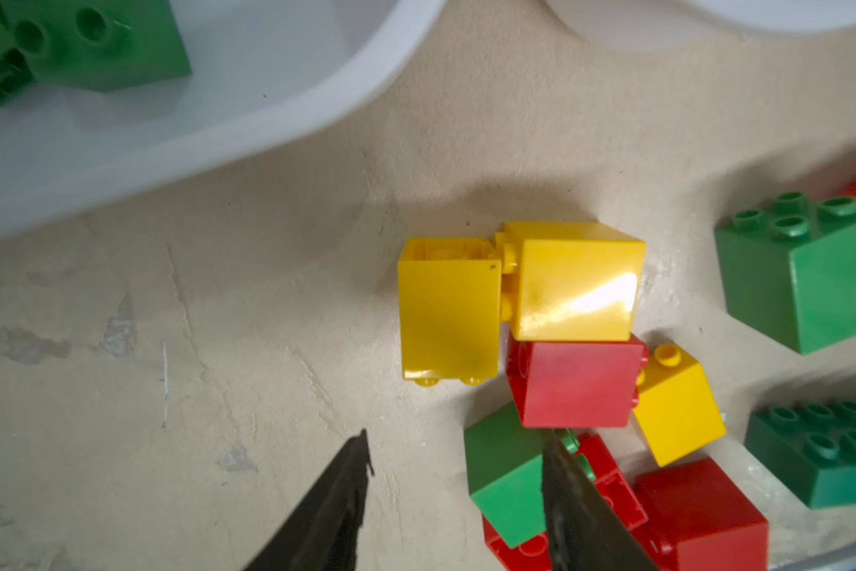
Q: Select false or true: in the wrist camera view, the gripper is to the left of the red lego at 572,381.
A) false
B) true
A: B
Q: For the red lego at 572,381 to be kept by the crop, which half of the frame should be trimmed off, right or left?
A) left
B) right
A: A
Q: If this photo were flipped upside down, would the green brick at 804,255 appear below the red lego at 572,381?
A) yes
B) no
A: A
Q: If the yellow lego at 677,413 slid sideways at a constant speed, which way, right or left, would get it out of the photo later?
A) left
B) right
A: A
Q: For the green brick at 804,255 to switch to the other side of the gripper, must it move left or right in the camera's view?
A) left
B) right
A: A
